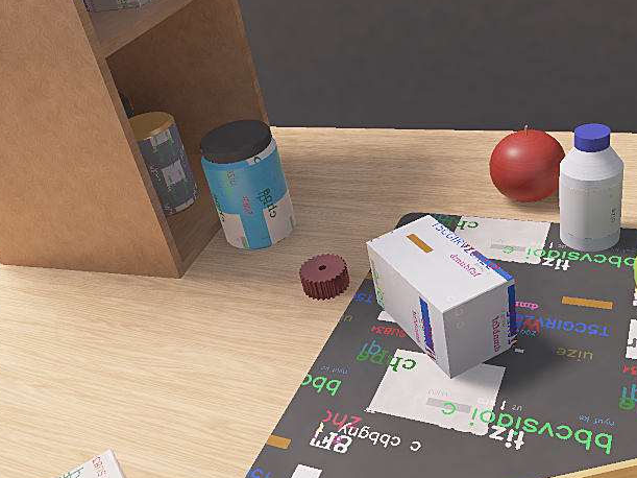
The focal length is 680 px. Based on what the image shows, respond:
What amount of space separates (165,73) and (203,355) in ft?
1.448

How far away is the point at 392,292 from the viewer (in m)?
0.590

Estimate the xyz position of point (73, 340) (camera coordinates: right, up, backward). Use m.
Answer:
(-0.245, -0.102, -0.687)

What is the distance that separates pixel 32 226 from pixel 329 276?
0.360m

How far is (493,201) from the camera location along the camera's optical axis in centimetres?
74.5

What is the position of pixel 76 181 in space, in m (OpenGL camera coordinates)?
(-0.250, 0.060, -0.708)

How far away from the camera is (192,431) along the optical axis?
555mm

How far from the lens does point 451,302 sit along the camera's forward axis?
51.3 cm

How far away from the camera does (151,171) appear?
2.618ft

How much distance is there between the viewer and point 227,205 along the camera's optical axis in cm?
72.6

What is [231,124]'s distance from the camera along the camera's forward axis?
0.743 metres

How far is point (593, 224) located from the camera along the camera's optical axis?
0.624 meters

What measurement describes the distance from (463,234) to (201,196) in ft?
1.116

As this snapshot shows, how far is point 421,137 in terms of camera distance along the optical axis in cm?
90.6

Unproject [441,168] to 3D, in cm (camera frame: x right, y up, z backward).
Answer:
(15.0, 8.5, -82.7)
